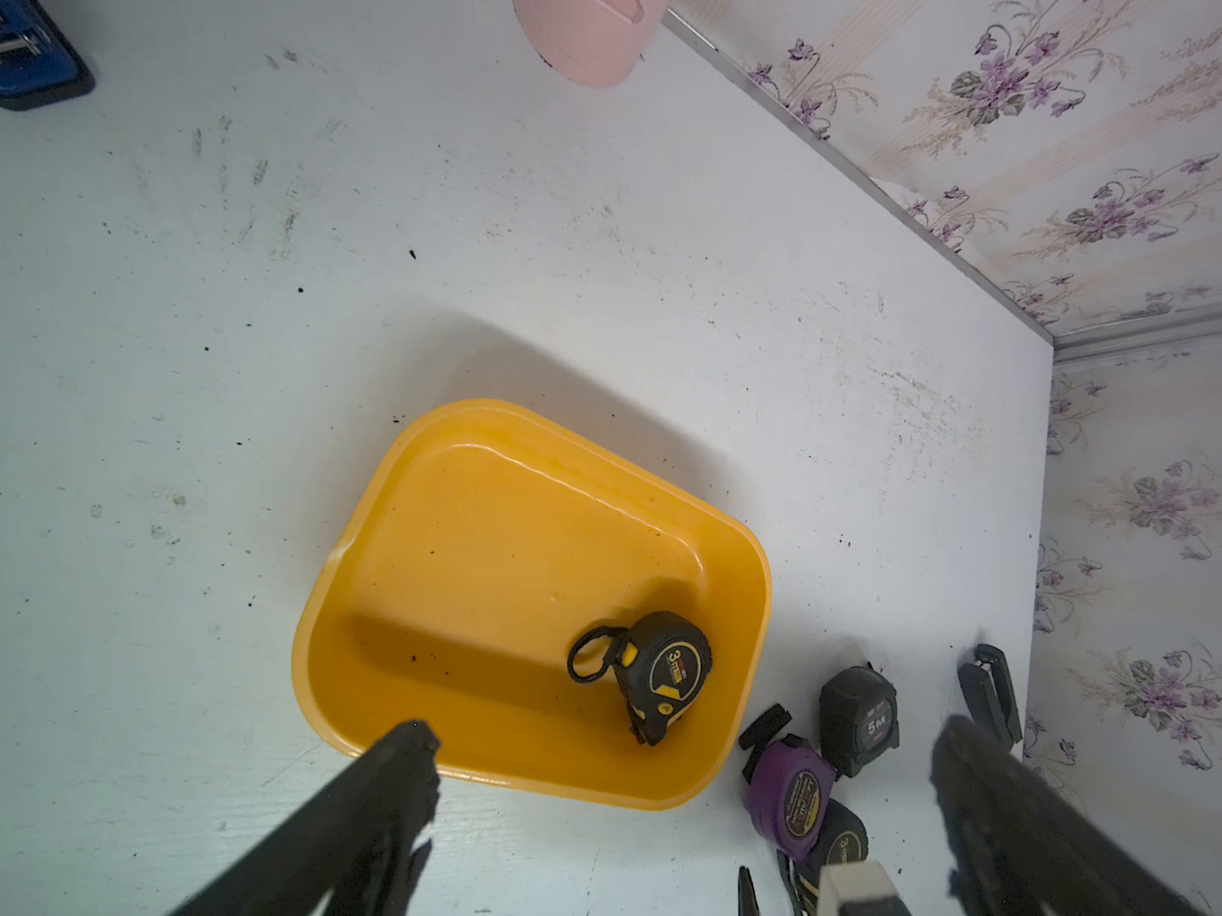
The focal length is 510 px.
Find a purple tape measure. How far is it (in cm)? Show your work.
Location: (788, 774)
Edges: (750, 813), (819, 755)
Size in the image = sqrt((819 - 750)**2 + (813 - 755)**2) = 90 px
True size ~ 6.8 cm
Distance from the camera = focal length * true size / size in the image = 510 * 6.8 / 90 = 38.5 cm
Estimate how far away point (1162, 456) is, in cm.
65.0
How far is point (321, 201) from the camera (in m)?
0.279
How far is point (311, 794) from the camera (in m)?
0.264
